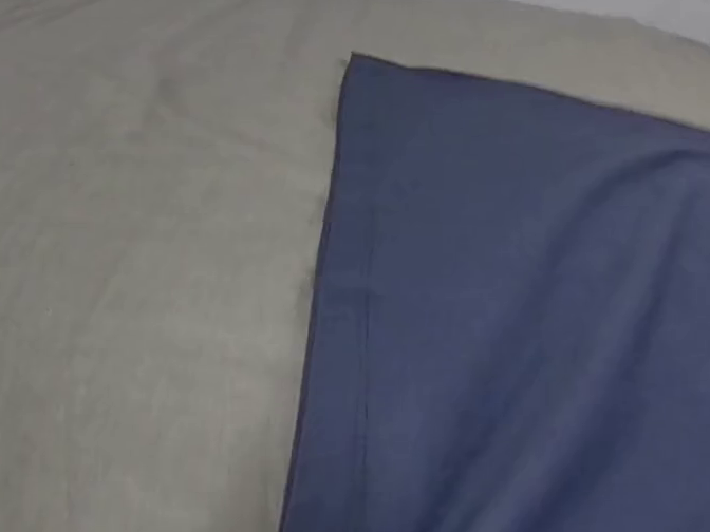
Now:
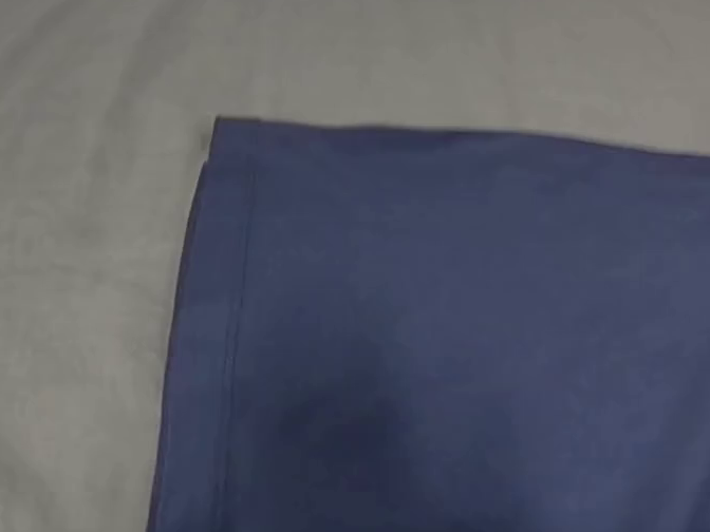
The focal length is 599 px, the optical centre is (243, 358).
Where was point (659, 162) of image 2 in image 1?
[598, 109]
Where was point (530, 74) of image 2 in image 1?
[526, 71]
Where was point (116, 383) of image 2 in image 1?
[316, 125]
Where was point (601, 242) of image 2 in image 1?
[557, 125]
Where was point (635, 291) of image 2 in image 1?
[574, 140]
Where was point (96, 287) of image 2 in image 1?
[296, 100]
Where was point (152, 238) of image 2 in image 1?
[323, 91]
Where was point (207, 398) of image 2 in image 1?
[364, 132]
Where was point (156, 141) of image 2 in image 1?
[314, 64]
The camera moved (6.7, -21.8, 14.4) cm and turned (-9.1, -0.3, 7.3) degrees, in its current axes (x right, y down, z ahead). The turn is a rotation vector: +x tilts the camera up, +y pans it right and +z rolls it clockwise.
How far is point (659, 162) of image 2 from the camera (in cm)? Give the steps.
Same point in image 1: (598, 109)
Lens distortion: too large to triangulate
Depth by eye ≈ 24.1 cm
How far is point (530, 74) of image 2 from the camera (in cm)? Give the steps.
Same point in image 1: (526, 71)
Lens distortion: too large to triangulate
Depth by eye ≈ 29.3 cm
